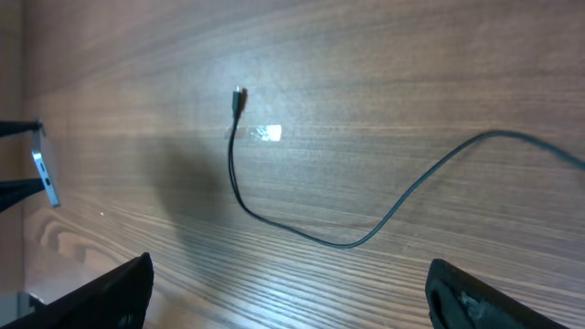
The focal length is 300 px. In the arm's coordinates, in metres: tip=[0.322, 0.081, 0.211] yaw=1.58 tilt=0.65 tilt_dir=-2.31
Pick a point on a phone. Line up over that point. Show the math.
Phone: pixel (43, 158)
Where the gripper would land: (399, 200)
Error right in the image ≈ -0.335 m
Error up in the image ≈ 0.039 m
Image right, in the arm's axes = (cos(yaw), sin(yaw)) = (cos(1.58), sin(1.58)) = (-0.009, 1.000)
Image up, in the arm's axes = (-sin(yaw), cos(yaw)) = (-1.000, -0.009)
Move = error right × image right + error up × image up = -0.335 × (-0.009, 1.000) + 0.039 × (-1.000, -0.009) = (-0.036, -0.335) m
Goal = tip + move = (0.322, 0.081) + (-0.036, -0.335) = (0.286, -0.254) m
Distance to move = √((-0.036)² + (-0.335)²) = 0.337 m
Lined up before the move (within 0.02 m)? 0.337 ≥ 0.02, so no
